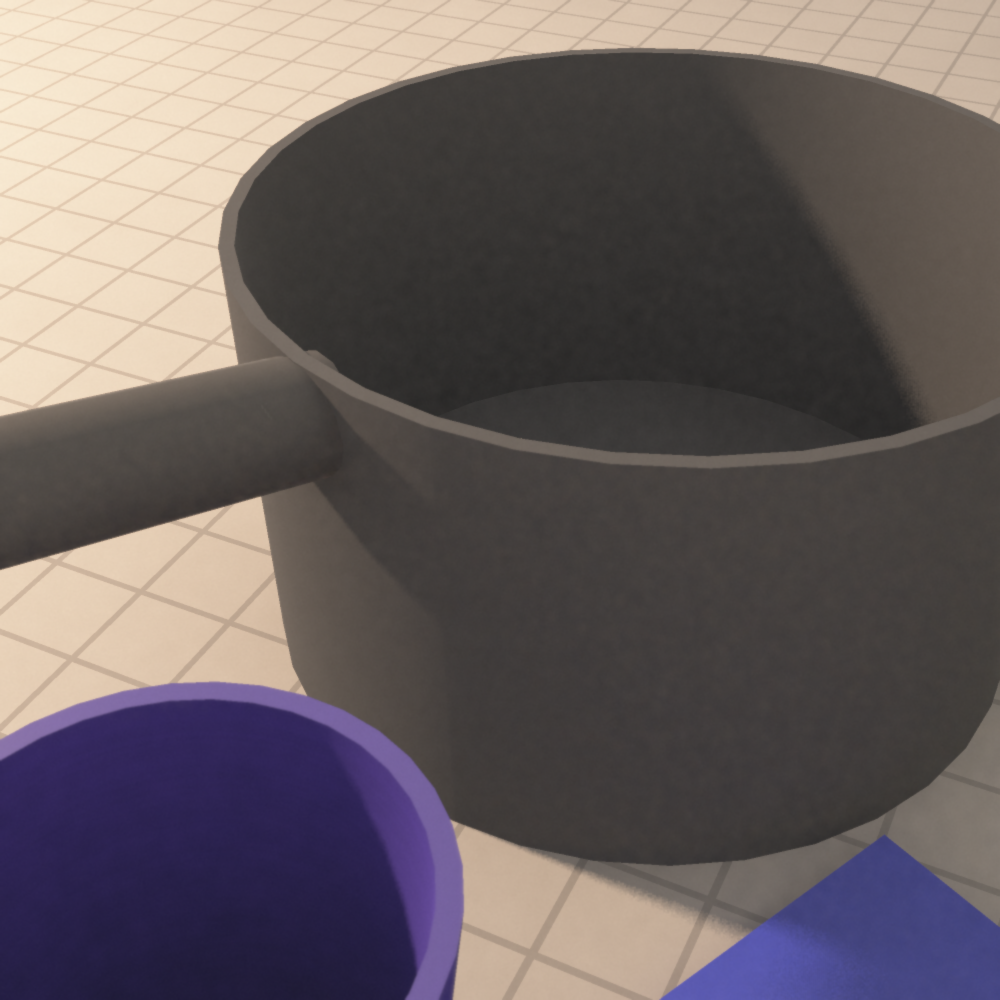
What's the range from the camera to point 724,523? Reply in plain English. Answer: Point 724,523 sits 22.1 centimetres from the camera.
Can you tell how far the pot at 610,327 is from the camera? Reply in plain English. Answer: The pot at 610,327 sits 39.0 centimetres from the camera.
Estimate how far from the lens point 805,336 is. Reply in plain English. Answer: Point 805,336 sits 37.4 centimetres from the camera.
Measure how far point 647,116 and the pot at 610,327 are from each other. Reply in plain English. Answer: Point 647,116 and the pot at 610,327 are 5.9 centimetres apart.
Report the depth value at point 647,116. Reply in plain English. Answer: As far as I can tell, point 647,116 is 35.5 centimetres from the camera.
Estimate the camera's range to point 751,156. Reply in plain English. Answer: Relative to the camera, point 751,156 sits at a depth of 35.6 centimetres.
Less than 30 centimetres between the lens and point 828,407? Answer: No.
